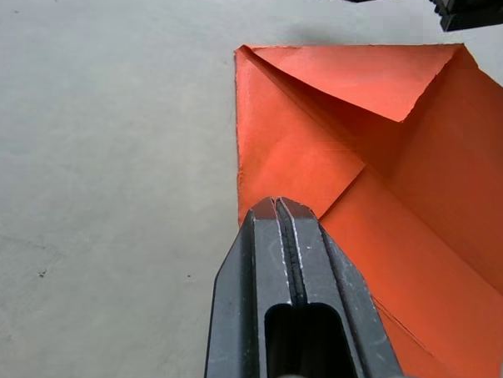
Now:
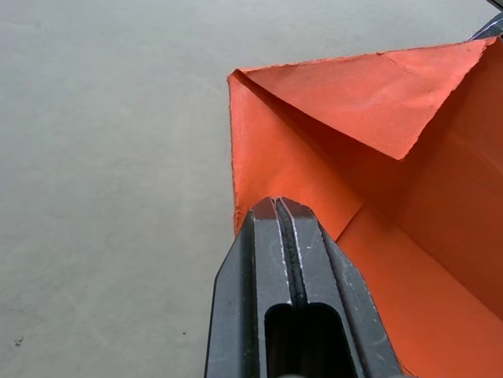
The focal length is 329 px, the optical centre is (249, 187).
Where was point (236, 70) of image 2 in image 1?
[243, 46]
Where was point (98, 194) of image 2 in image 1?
[112, 152]
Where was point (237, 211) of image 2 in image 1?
[241, 172]
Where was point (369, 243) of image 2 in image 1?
[363, 204]
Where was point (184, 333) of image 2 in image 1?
[189, 276]
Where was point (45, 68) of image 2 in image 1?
[63, 38]
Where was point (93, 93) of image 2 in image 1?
[107, 62]
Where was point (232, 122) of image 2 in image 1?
[237, 91]
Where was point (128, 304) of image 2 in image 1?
[139, 247]
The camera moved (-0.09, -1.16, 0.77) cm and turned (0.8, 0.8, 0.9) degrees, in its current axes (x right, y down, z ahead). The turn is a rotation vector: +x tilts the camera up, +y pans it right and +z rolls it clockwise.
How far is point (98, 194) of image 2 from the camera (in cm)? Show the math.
In image 1: (112, 152)
Lens distortion: small
With the camera's turn undone = (112, 152) rotated by (-0.8, -0.8, -0.9) degrees = (106, 159)
Shift in y = 159 − 194 = -35 px
Pixels from centre = 159 − 187 = -28 px
Depth = (focal length × move down − pixels from centre × move ahead) ÷ shift = (329 × (-1.16) − (-28) × 0.77) ÷ (-35) = (-381.64 − (-21.56)) ÷ (-35) = -360.08 ÷ (-35) = 10.3 cm
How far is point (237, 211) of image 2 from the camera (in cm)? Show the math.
In image 1: (241, 172)
Lens distortion: small
With the camera's turn undone = (241, 172) rotated by (-0.8, -0.8, -0.9) degrees = (236, 177)
Shift in y = 177 − 211 = -34 px
Pixels from centre = 177 − 187 = -10 px
Depth = (focal length × move down − pixels from centre × move ahead) ÷ shift = (329 × (-1.16) − (-10) × 0.77) ÷ (-34) = (-381.64 − (-7.7)) ÷ (-34) = -373.94 ÷ (-34) = 11.0 cm
